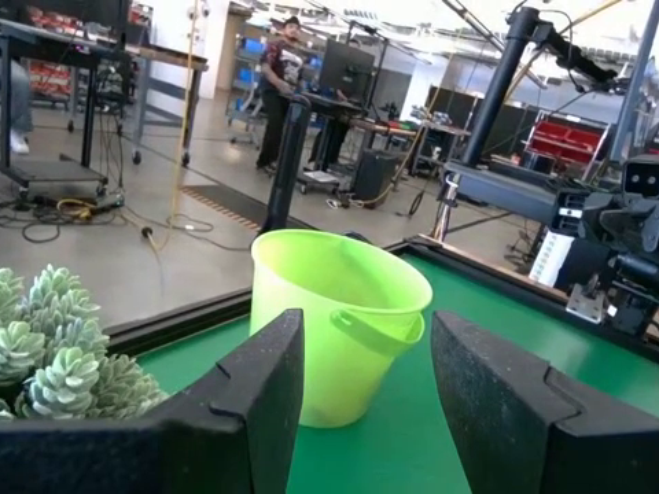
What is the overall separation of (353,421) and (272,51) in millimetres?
4814

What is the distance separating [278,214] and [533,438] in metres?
2.916

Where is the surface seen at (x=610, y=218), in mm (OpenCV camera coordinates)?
(318, -32, 500)

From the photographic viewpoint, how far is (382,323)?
0.982ft

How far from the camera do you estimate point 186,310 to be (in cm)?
42.6

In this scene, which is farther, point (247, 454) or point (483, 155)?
point (483, 155)

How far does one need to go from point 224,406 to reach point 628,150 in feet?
3.495

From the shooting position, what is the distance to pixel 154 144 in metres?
4.971

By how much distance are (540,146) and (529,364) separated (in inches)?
219.00

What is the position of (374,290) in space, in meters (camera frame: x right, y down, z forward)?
(0.042, 0.041, 0.423)

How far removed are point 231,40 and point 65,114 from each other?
7.793ft

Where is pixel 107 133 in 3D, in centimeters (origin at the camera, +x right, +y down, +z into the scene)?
(-213.6, -109.0, 427.2)

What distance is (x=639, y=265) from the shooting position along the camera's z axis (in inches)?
24.78

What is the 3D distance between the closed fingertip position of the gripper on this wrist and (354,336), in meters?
0.190

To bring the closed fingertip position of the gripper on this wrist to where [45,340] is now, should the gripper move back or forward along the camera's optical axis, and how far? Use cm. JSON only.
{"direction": "forward", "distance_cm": 5.0}

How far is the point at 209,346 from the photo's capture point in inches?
15.72

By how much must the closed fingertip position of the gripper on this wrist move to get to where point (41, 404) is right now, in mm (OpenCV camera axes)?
(-101, 29, 29)

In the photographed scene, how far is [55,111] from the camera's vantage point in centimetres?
479.9

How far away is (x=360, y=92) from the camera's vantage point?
193.38 inches

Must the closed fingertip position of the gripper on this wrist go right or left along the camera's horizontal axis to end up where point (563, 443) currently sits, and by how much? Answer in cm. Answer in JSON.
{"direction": "right", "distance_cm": 2.0}

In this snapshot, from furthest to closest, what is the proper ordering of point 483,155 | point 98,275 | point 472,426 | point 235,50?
point 235,50 > point 98,275 > point 483,155 > point 472,426

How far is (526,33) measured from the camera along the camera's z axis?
1074 mm

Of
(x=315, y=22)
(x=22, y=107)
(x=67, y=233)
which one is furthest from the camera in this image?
(x=315, y=22)

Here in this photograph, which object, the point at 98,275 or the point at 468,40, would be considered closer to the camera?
the point at 98,275

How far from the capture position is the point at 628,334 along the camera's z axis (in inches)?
26.19

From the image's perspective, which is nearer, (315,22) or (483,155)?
(483,155)

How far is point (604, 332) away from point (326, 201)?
4.109 meters
